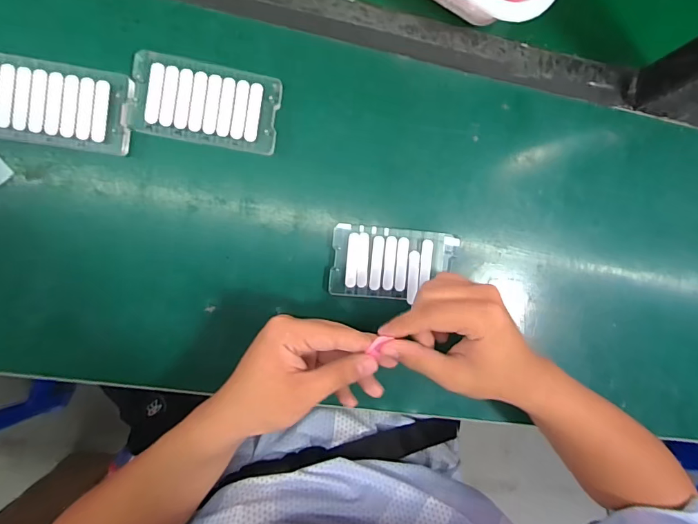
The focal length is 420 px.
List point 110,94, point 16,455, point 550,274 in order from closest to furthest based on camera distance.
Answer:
point 110,94 < point 550,274 < point 16,455

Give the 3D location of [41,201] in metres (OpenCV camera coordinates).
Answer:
(-0.261, -0.052, 0.395)

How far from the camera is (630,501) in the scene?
1.148 feet

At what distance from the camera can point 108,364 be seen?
40.7cm

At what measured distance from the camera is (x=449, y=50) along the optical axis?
412 mm

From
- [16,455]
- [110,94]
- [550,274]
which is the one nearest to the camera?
[110,94]

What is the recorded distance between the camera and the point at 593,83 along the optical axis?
42.1 cm

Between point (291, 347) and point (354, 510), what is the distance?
0.592 ft

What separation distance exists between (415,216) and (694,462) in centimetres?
98.0

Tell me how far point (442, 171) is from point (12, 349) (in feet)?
1.37

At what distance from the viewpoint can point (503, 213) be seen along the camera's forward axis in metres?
0.42

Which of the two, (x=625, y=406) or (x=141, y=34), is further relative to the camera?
(x=625, y=406)

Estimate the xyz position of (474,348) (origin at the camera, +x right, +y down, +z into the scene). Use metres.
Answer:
(0.094, 0.064, 0.305)

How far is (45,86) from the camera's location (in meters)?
0.38

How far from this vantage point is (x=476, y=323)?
0.974ft

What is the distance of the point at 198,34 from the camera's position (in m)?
0.40

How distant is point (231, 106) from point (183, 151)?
5.8 centimetres

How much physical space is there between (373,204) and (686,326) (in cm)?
38.5

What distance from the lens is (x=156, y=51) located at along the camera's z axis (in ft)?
1.29

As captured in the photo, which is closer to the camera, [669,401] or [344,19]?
[344,19]

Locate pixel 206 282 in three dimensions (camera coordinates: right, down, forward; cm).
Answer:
(-13.0, 1.9, 41.0)

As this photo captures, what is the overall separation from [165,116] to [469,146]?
28.1cm

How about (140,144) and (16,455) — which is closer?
(140,144)
